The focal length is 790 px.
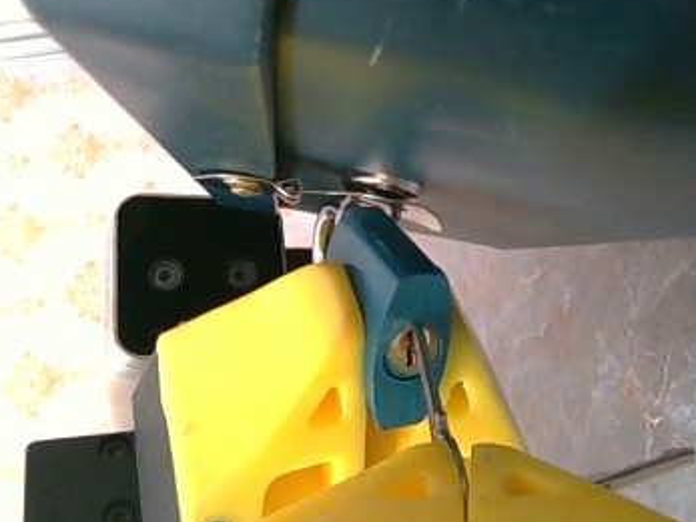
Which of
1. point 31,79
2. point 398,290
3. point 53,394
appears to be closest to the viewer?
point 398,290

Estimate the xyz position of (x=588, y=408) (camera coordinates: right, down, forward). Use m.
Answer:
(0.095, 0.058, 0.304)

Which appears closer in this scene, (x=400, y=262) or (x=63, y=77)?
(x=400, y=262)

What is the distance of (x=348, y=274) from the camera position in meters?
0.119

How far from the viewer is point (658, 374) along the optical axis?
23.4 centimetres

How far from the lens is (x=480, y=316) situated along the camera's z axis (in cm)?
46.2

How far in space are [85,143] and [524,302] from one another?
0.575 metres

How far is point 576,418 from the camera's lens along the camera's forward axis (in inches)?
12.76

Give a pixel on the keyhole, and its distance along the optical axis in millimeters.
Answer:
(400,352), 110 millimeters

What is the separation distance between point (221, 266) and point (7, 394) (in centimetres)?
62.2

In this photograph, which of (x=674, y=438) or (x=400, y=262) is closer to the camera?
(x=400, y=262)

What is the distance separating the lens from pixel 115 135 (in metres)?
0.811

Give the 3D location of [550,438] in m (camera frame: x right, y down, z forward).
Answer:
(0.096, 0.084, 0.368)

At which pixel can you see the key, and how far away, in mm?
(430,382), 112 mm

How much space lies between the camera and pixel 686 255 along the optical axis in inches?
7.88

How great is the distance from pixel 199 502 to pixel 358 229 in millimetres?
43

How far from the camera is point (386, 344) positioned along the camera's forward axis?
0.359 ft

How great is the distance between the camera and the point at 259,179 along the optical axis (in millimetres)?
126

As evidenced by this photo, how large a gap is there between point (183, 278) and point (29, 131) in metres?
0.678
